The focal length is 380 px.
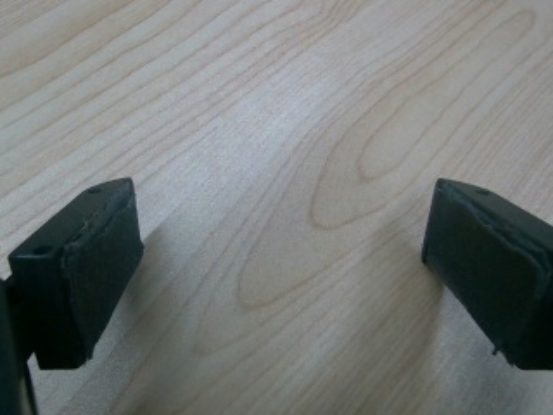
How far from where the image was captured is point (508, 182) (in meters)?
0.117

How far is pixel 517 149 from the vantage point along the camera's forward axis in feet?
0.402

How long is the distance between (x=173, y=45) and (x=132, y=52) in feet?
0.049

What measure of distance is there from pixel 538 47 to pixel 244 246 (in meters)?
0.132

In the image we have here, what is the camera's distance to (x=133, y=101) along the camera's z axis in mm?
122

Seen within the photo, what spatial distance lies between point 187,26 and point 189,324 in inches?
4.23

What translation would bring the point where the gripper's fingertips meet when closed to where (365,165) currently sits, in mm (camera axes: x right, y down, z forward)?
(24, -15, 5)

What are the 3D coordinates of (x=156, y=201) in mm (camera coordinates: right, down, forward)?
(-35, -2, 107)

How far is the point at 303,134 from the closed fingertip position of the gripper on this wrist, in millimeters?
27

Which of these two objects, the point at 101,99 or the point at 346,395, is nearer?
the point at 346,395

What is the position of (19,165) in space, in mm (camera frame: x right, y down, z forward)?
(-78, -13, 109)

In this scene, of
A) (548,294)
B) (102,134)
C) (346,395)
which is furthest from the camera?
(102,134)

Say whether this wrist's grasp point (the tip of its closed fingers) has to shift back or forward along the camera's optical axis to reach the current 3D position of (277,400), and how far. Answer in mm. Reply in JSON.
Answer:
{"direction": "back", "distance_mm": 25}

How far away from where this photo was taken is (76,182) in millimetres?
108

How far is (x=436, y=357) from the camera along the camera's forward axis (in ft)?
0.308

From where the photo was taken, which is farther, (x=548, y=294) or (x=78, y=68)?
(x=78, y=68)

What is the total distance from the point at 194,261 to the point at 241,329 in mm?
22

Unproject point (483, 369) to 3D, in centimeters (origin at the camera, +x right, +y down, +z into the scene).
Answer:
(5.0, 3.9, 9.4)

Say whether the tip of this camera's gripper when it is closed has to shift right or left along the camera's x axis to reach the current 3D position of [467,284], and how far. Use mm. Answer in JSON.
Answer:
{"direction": "right", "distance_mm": 37}

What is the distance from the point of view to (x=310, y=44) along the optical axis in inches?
5.40

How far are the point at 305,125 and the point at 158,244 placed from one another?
5.9cm

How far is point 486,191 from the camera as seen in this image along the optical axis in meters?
0.086

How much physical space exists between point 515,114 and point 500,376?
84 mm

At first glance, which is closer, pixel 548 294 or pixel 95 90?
pixel 548 294

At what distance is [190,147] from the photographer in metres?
0.116

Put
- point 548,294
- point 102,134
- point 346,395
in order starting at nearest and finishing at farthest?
point 548,294 → point 346,395 → point 102,134

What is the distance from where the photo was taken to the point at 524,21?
14.9cm
